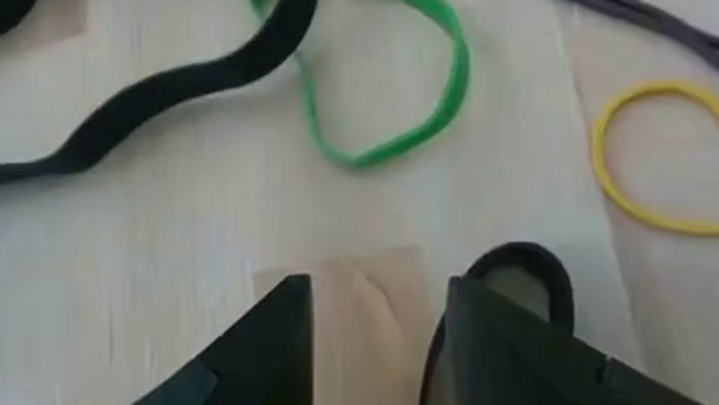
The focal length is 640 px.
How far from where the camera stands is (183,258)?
16.7cm

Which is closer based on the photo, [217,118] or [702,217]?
[702,217]

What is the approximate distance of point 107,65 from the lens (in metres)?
0.184

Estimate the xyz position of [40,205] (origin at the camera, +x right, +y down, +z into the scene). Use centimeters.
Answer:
(-9.2, 0.1, 17.9)

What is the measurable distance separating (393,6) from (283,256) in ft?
0.237

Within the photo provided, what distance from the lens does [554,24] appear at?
160 mm

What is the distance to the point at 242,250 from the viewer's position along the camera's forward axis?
0.165 meters

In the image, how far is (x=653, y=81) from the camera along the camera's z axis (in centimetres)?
15.3

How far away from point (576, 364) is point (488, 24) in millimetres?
110

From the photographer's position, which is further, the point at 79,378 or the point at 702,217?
the point at 79,378

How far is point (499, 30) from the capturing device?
163 millimetres

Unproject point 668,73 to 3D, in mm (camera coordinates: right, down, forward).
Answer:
(73, -30, 153)

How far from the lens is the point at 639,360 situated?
143mm

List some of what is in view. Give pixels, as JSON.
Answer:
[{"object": "rubber bands", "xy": [358, 67]}]

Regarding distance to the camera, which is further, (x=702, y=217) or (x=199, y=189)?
(x=199, y=189)

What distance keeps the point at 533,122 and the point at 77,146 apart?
0.393 feet

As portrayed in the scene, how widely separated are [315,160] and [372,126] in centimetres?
1.7

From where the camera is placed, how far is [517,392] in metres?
0.078
